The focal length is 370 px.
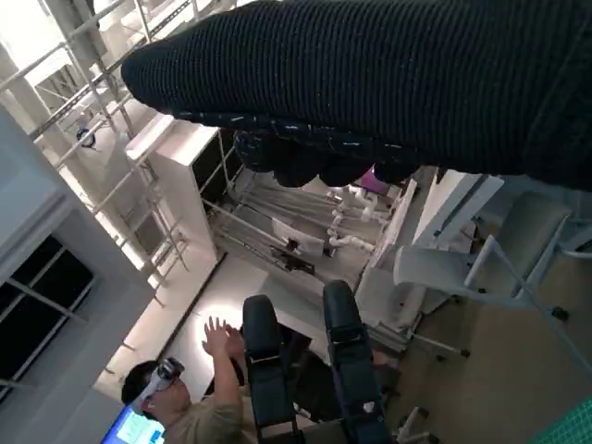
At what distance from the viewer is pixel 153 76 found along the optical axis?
86mm

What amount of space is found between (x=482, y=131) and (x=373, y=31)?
0.086 feet

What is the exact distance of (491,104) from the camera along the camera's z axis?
61mm

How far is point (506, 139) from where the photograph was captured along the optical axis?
62mm

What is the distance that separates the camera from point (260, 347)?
14.1 cm

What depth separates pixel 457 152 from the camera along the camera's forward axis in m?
0.067

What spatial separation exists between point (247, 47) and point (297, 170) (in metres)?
0.055

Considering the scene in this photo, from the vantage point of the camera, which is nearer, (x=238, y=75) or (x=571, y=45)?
(x=571, y=45)

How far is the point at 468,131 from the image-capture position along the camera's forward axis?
0.064 metres

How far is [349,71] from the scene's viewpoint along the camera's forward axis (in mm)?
69

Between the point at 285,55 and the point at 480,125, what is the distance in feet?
0.125

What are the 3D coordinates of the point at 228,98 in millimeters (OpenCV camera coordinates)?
(-14, -26, 80)

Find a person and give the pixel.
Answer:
(201,422)

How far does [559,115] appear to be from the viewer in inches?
2.17

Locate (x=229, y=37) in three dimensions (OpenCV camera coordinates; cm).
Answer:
(-1.3, -3.8, 7.7)
